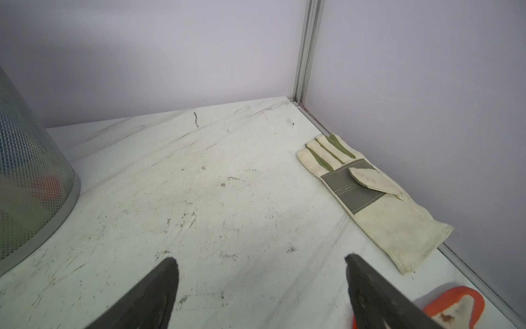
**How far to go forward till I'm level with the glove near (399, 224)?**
Something like 142 millimeters.

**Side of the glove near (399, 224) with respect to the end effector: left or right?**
That's right.

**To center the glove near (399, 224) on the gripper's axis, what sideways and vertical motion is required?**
You'd move 210 millimeters right and 118 millimeters down.

